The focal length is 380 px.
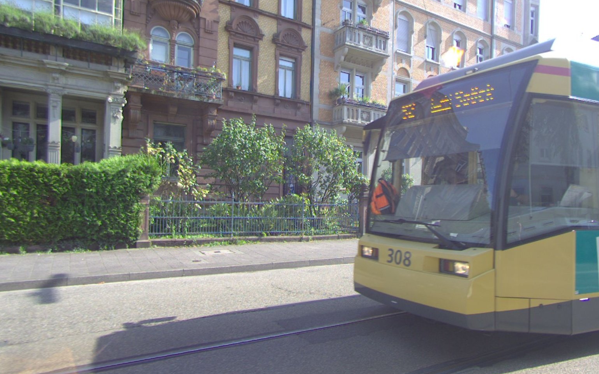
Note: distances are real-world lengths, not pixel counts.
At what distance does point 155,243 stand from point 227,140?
4.38 m

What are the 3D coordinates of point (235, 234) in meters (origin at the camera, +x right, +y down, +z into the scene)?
(-1.87, 1.34, 11.08)

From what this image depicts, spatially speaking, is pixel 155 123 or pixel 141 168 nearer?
pixel 141 168

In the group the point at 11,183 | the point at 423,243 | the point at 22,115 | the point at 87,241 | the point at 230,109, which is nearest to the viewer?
the point at 423,243

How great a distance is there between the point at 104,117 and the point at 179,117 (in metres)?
3.64

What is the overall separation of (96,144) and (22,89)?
284cm

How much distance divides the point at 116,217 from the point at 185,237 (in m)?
1.82

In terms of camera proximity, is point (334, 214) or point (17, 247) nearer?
point (17, 247)

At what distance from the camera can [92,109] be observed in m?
14.4

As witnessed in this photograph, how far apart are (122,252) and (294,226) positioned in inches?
242

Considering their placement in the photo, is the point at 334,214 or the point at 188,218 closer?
the point at 188,218

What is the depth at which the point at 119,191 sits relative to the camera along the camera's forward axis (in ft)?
30.2

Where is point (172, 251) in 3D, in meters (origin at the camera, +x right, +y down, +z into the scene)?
(-3.07, 1.52, 9.18)

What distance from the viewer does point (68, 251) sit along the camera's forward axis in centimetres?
857

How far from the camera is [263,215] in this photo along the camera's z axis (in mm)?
11572

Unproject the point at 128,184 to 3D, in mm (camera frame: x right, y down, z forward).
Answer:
(-4183, -66, 9292)

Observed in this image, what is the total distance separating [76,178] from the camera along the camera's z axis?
28.8 ft

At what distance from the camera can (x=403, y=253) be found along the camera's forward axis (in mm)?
5071

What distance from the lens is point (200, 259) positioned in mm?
8554

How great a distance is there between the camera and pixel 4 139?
11499 mm

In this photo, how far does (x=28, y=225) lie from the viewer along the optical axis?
8.35 m

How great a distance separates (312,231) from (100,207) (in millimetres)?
6315

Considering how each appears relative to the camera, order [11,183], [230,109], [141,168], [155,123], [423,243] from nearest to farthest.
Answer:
[423,243], [11,183], [141,168], [155,123], [230,109]
